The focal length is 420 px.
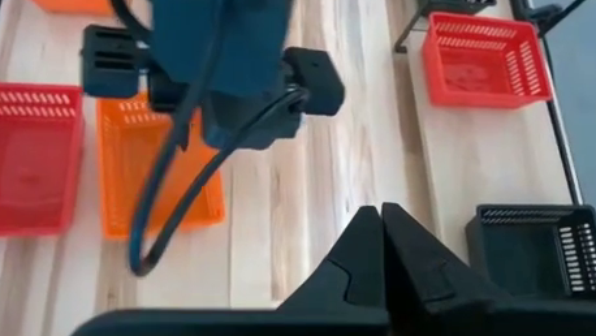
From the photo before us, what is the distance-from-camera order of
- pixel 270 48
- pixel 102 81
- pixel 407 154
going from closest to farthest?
pixel 270 48
pixel 102 81
pixel 407 154

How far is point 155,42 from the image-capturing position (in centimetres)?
19.4

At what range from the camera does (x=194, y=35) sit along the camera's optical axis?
0.190 meters

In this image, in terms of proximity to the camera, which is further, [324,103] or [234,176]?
[234,176]

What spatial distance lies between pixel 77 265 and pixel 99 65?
0.877ft

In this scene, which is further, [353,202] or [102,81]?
[353,202]

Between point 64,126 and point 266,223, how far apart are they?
0.254m

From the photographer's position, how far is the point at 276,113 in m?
0.260

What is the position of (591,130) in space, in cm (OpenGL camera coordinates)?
(123.8, 15.5, -166.0)

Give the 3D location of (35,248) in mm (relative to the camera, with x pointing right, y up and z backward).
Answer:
(-267, -82, -455)

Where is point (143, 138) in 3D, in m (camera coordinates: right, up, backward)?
(-0.178, 0.035, -0.505)

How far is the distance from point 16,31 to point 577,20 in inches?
86.27

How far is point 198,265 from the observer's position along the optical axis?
1.554 feet

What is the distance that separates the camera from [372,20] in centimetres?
61.4

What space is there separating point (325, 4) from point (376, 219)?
572 millimetres

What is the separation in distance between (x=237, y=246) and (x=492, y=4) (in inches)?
19.58

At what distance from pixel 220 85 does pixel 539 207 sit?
412mm

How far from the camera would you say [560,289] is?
18.97 inches

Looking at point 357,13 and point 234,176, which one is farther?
point 357,13

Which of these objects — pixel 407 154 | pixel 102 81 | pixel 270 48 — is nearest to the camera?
pixel 270 48

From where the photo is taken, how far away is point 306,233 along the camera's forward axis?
0.502 m

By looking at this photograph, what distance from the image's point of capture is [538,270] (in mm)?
488

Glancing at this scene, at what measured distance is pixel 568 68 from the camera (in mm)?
1744
